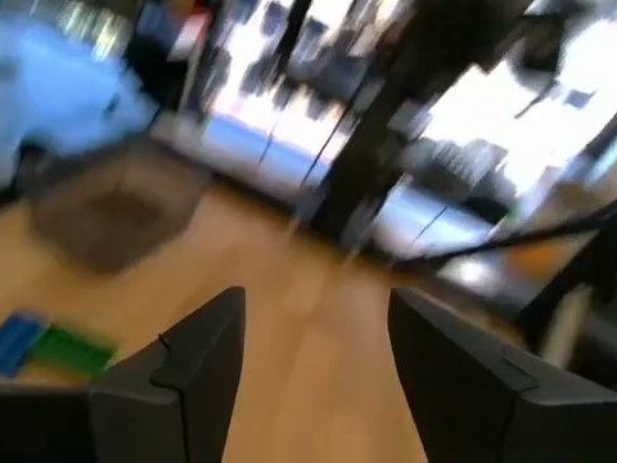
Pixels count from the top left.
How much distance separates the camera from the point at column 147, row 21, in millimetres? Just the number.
1842
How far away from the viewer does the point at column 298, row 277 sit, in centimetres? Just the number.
61.1
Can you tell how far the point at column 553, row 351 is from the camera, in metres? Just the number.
0.660
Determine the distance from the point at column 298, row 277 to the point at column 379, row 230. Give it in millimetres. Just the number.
234
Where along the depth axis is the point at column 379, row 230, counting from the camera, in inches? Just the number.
30.8
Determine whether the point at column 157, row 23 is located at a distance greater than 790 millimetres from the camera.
Yes
